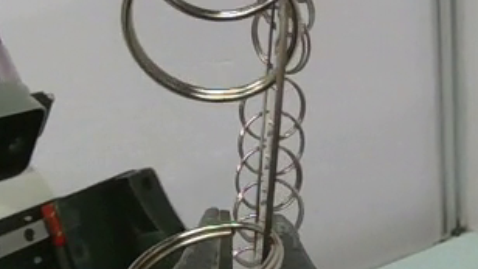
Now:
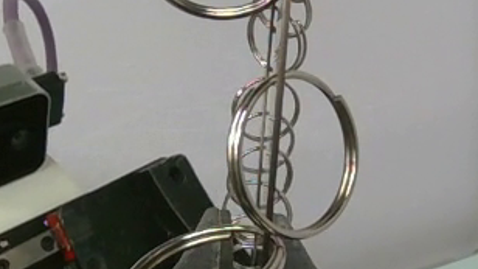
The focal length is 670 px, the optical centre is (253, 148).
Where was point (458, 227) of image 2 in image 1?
[417, 221]
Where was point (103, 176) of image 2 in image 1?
[68, 189]
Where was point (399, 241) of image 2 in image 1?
[362, 239]
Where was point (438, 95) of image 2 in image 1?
[390, 95]
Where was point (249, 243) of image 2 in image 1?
on the gripper
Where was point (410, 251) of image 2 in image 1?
[373, 247]
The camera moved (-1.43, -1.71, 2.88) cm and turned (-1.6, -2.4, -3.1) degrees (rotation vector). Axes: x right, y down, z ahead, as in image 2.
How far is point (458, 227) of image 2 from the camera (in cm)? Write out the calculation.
In image 1: (417, 221)
Lens distortion: small
Corrected for the turn = (417, 221) rotated by (1.6, 2.4, 3.1) degrees = (443, 212)
Disparity in x = 443 - 458 = -15 px
Pixels from centre = 443 - 253 = 190 px
Depth = (focal length * move right - pixels from centre * move ahead) / disparity = (670 * (-1.43) - 190 * 2.88) / (-15) = (-958.1 - 547.2) / (-15) = -1505.3 / (-15) = 100.4 cm
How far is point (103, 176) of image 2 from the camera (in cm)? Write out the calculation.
In image 1: (68, 189)
Lens distortion: small
Corrected for the turn = (68, 189) rotated by (1.6, 2.4, 3.1) degrees = (97, 161)
Disparity in y = 161 - 176 = -15 px
Pixels from centre = 161 - 148 = 13 px
Depth = (focal length * move down - pixels from centre * move ahead) / disparity = (670 * (-1.71) - 13 * 2.88) / (-15) = (-1145.7 - 37.44) / (-15) = -1183.14 / (-15) = 78.9 cm
